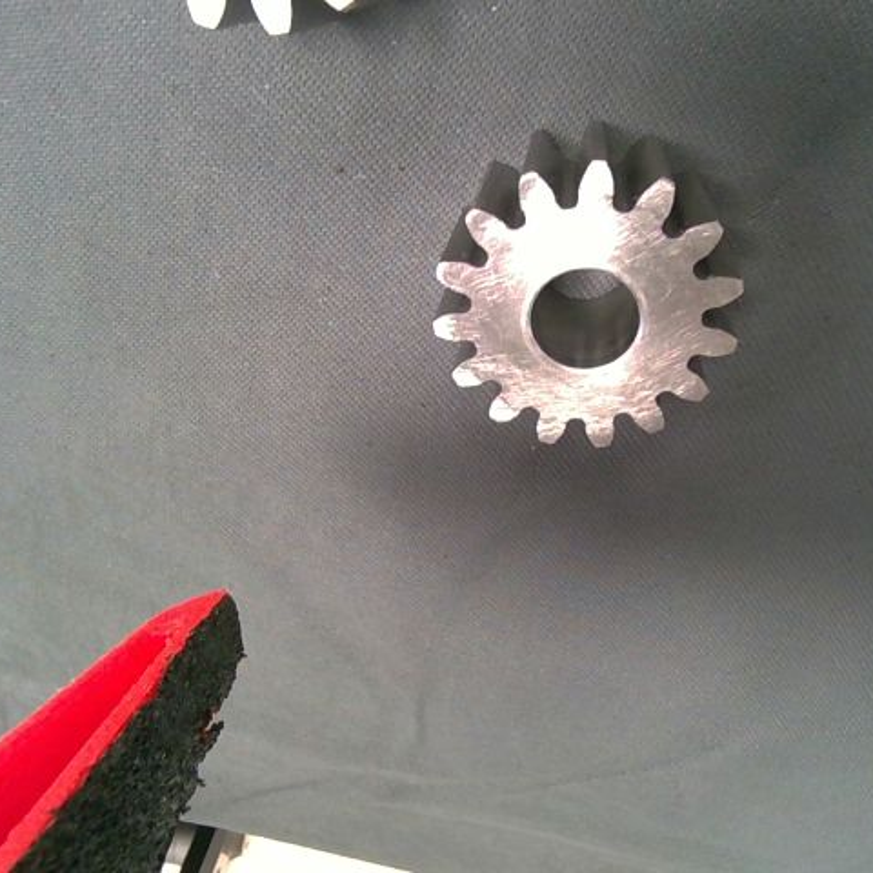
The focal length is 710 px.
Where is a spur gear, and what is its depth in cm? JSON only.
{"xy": [593, 362], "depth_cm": 10.1}
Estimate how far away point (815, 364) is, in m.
0.124
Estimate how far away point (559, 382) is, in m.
0.102
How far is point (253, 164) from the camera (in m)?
0.111
